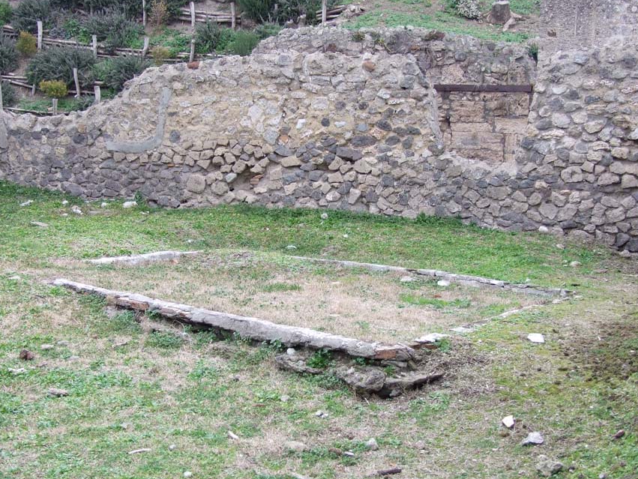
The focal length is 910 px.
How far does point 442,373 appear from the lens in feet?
18.9

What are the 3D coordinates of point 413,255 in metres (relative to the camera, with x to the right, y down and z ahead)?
(1.05, 0.18, 10.12)

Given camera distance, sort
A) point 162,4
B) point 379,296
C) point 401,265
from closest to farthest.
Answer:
point 379,296
point 401,265
point 162,4

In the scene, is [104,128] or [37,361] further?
[104,128]

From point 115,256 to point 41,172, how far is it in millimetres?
4431

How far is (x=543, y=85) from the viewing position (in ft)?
36.7

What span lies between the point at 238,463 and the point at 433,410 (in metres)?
1.30

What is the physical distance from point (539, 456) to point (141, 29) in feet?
87.8

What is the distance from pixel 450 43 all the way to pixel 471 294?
9212mm

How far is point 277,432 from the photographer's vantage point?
5.13 metres

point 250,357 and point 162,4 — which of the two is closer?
point 250,357

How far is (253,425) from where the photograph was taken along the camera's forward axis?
525 centimetres

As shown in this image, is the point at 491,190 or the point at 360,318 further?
the point at 491,190

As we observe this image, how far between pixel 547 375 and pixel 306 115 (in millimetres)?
7306

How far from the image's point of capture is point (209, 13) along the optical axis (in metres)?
30.5

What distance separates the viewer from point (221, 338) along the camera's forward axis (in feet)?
21.8

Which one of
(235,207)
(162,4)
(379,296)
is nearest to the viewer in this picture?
(379,296)

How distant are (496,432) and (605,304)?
9.86 ft

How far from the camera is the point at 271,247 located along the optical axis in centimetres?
1068

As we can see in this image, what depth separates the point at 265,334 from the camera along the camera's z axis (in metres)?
6.37

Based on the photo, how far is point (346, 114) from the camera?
479 inches

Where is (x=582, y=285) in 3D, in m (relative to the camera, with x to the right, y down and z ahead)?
(2.53, 0.44, 8.68)

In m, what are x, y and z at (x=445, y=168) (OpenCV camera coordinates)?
(1.62, -0.91, 11.59)
